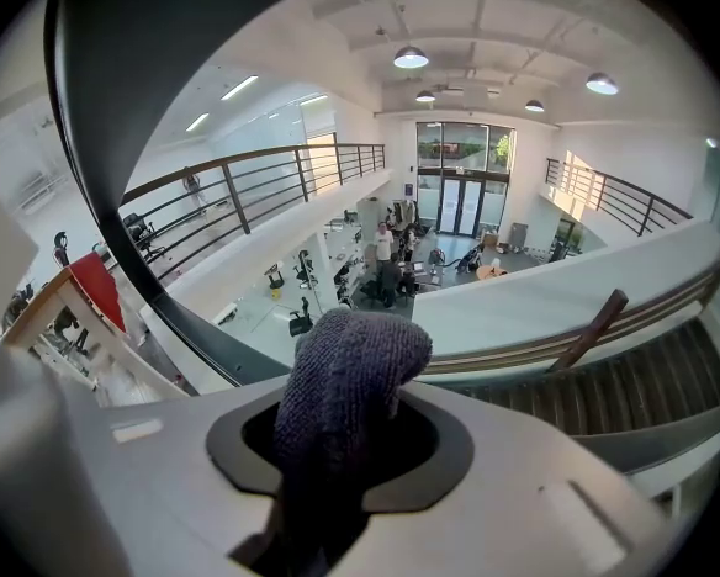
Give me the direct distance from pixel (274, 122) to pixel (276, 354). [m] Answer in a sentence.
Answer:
The segment joining pixel (274, 122) and pixel (276, 354) has a length of 6.03 meters.
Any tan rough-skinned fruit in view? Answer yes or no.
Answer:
No.
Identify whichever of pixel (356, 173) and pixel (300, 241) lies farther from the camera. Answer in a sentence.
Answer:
Between pixel (356, 173) and pixel (300, 241), the greater distance from the camera belongs to pixel (356, 173).
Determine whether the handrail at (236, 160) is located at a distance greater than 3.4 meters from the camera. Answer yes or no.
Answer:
No.
